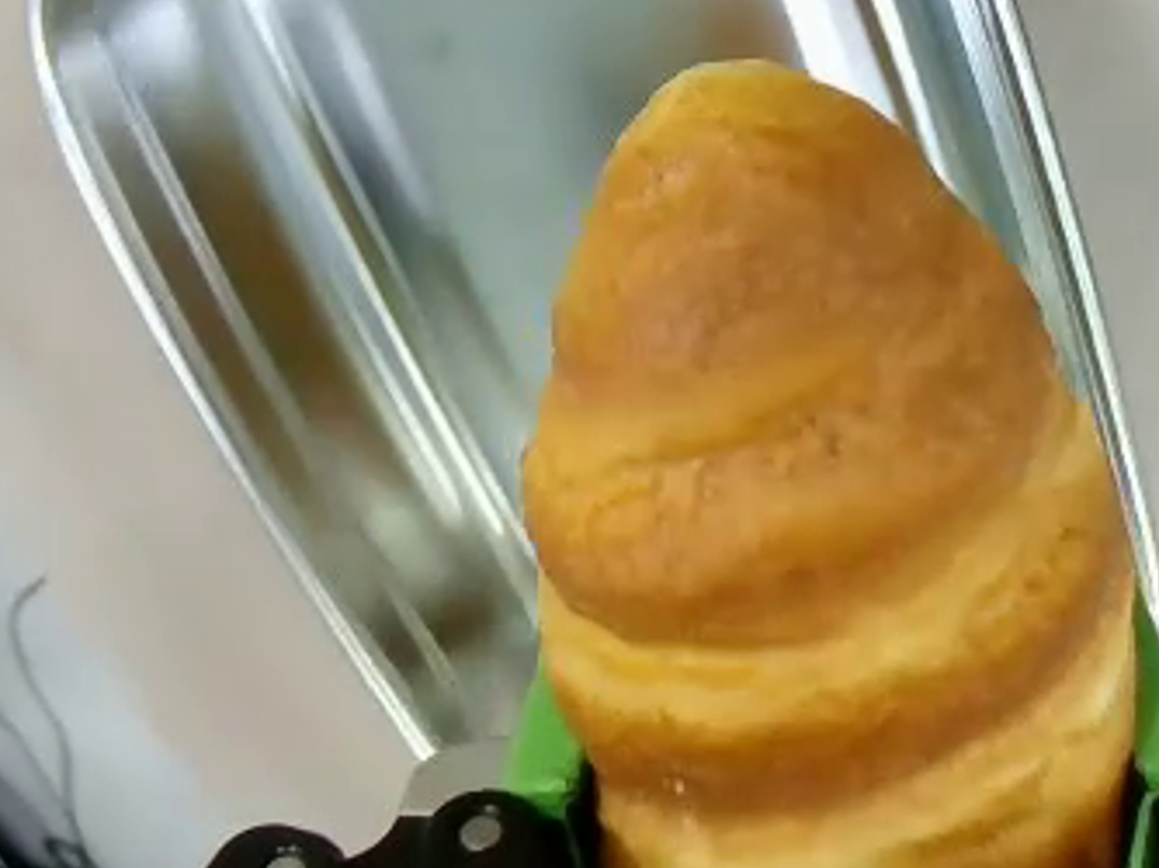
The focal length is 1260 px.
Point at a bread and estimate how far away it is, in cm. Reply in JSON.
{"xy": [817, 484], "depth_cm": 9.2}
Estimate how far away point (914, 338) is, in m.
0.095
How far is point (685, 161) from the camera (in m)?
0.095
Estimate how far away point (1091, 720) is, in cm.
9.9
